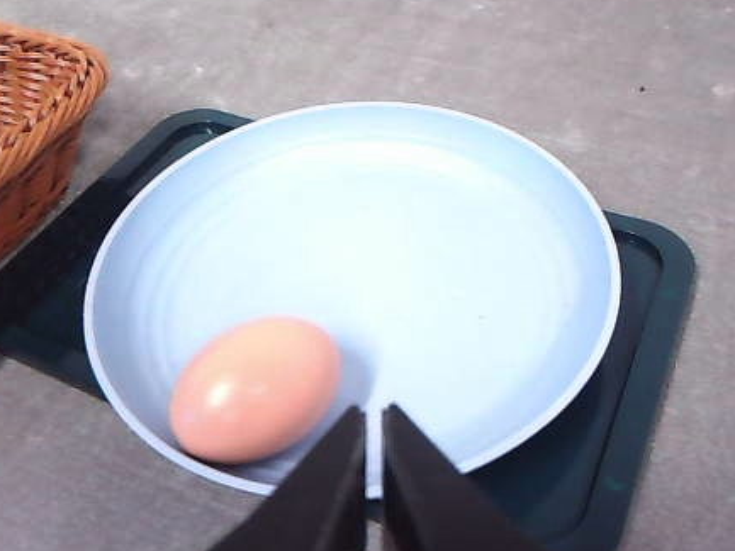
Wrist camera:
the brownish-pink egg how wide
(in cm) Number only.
6.0
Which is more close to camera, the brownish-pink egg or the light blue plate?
brownish-pink egg
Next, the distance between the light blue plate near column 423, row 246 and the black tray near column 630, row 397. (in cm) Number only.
10.2
